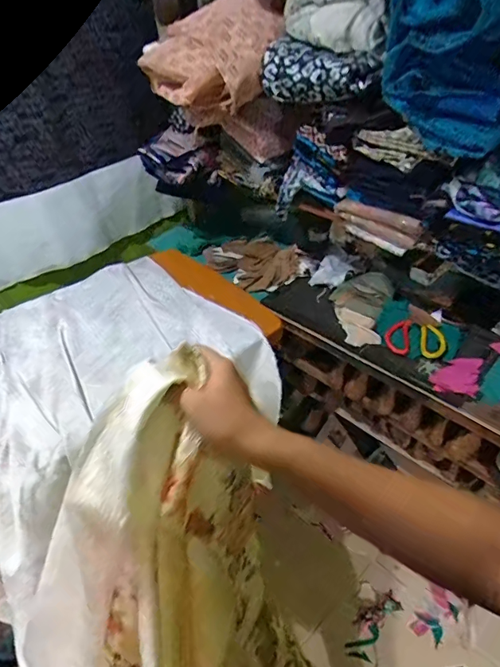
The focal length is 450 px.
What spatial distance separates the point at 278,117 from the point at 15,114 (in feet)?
2.182

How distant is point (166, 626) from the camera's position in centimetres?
41.2

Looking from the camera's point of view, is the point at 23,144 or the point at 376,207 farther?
the point at 23,144

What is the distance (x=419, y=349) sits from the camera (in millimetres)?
1013

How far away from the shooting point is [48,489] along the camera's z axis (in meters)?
0.719

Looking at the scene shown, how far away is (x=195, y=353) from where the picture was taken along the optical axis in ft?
1.287

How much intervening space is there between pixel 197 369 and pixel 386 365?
0.712m

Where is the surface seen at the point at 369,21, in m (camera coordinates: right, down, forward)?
(0.215, -0.565, 0.819)

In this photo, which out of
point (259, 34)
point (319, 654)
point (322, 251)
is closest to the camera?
point (259, 34)

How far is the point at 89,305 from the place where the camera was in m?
1.040

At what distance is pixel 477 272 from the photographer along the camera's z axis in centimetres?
82.8

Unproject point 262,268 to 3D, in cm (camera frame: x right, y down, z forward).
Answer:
(3.6, -19.1, 133.5)

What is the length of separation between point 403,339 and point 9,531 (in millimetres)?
848

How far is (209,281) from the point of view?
3.836 feet

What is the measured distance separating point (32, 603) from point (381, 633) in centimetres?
87.0

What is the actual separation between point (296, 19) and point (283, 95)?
0.451ft

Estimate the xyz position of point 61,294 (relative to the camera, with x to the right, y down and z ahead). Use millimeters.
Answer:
(-459, -94, 1106)

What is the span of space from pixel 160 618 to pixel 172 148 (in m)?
1.189

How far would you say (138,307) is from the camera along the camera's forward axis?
101.5 centimetres

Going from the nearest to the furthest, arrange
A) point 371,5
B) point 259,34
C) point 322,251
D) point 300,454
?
point 300,454
point 371,5
point 259,34
point 322,251

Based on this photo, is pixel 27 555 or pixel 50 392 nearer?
pixel 27 555

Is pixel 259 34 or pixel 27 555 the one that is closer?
pixel 27 555

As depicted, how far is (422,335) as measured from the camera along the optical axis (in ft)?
3.421
